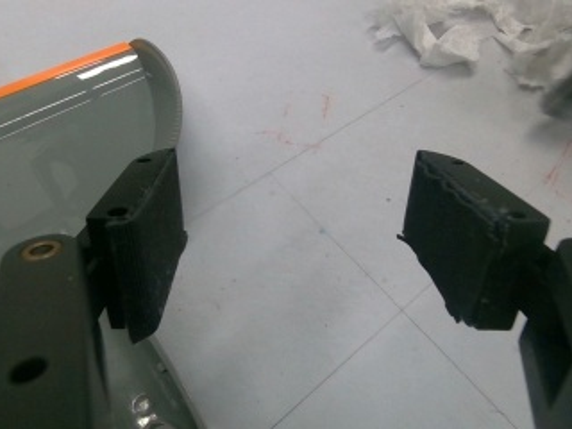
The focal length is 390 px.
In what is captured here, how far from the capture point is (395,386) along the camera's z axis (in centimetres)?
15.1

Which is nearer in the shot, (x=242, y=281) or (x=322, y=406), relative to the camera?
(x=322, y=406)

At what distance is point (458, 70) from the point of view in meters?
0.252

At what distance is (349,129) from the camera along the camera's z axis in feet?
0.723

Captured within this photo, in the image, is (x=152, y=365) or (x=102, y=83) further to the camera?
(x=102, y=83)

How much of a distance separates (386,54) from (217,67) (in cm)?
11.2

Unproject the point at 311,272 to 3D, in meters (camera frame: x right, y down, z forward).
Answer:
(0.011, 0.026, 0.174)

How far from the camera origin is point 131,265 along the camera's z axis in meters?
0.077

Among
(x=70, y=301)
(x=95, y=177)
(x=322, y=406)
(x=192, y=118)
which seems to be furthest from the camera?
(x=192, y=118)

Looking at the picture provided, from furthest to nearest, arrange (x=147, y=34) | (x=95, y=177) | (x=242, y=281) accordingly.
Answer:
(x=147, y=34) > (x=95, y=177) > (x=242, y=281)

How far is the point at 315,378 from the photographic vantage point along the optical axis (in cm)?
15.0

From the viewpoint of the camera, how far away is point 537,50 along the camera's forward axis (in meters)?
0.267

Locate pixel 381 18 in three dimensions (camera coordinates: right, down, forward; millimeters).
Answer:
(68, -140, 278)

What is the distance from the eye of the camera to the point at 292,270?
17.4 cm

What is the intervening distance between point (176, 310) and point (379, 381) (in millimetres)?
87

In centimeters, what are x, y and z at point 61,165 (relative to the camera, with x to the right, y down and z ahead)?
(-11.6, -2.5, 19.5)

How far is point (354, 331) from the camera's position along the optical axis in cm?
16.1

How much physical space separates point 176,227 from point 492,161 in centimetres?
18.2

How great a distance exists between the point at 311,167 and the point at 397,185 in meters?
0.045

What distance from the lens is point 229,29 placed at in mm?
262

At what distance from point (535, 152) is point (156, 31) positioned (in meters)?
0.247

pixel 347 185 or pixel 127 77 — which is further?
pixel 127 77

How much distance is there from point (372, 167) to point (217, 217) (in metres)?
0.086
